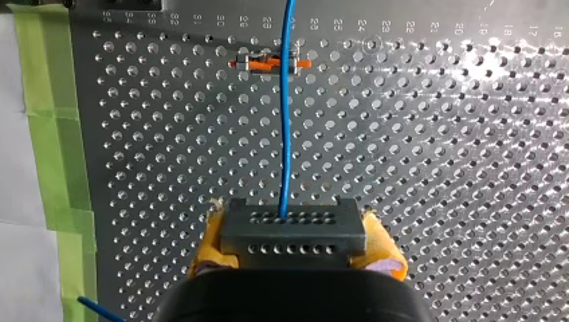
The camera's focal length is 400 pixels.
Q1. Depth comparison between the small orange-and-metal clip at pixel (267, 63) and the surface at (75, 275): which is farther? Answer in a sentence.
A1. The surface at (75, 275) sits farther back.

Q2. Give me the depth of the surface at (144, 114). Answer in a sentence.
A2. The camera is 14.8 inches from the surface at (144, 114).

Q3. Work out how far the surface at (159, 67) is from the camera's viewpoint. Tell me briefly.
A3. Looks like 14.2 inches.

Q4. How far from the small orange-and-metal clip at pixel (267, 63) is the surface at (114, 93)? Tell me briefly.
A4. 8.8 inches or so.

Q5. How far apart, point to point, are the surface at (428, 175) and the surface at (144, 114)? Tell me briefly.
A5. Roughly 10.6 inches.

